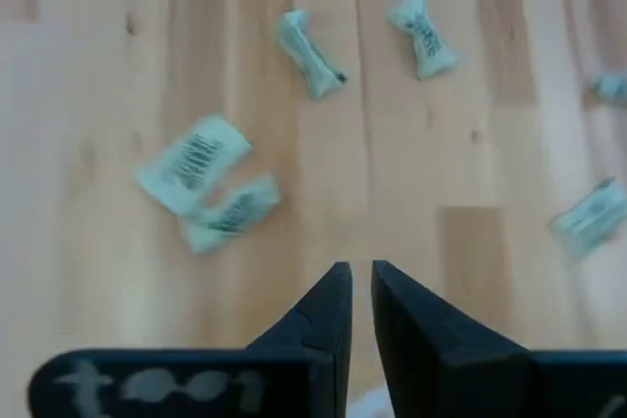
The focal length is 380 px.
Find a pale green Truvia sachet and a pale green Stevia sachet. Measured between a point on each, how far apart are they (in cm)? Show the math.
Pale green Truvia sachet: pixel (180, 179), depth ≈ 21.7 cm
Pale green Stevia sachet: pixel (216, 224), depth ≈ 21.5 cm
Difference in the image plane ≈ 3.4 cm
Depth difference = 21.7 - 21.5 = 0.2 cm
Distance = sqrt(difference in the image plane^2 + depth difference^2) = sqrt(3.4^2 + 0.2^2) = 3.4 cm
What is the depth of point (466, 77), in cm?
26.7
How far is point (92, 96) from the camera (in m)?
0.22
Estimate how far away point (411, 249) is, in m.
0.23
